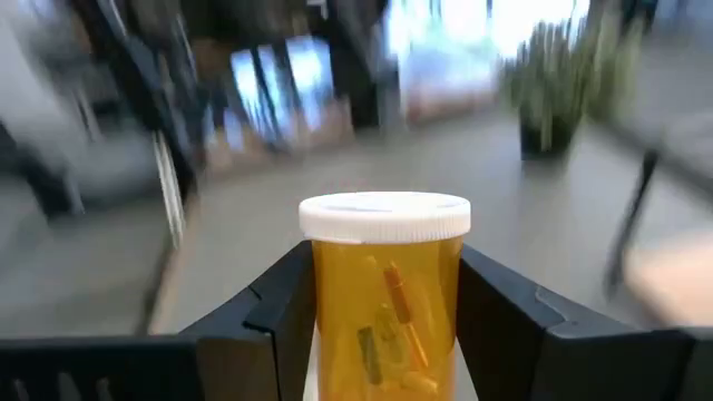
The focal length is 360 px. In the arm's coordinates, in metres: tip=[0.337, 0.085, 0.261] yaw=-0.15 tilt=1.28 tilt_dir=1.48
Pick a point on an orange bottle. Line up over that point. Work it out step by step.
Orange bottle: at (387, 294)
Going straight down, the gripper lands at: (390, 261)
Error right in the image ≈ 0.000 m
Error up in the image ≈ -0.023 m
Image right, in the arm's axes = (cos(yaw), sin(yaw)) = (cos(-0.15), sin(-0.15)) = (0.989, -0.149)
Image up, in the arm's axes = (-sin(yaw), cos(yaw)) = (0.149, 0.989)
Move = error right · image right + error up · image up = 0.000 · (0.989, -0.149) + (-0.023) · (0.149, 0.989) = (-0.003, -0.023) m
Goal = tip + move = (0.337, 0.085) + (-0.003, -0.023) = (0.334, 0.062) m
Length of the move = √((-0.003)² + (-0.023)²) = 0.023 m
Lined up to begin with (within 0.02 m)? 0.023 ≥ 0.02, so no
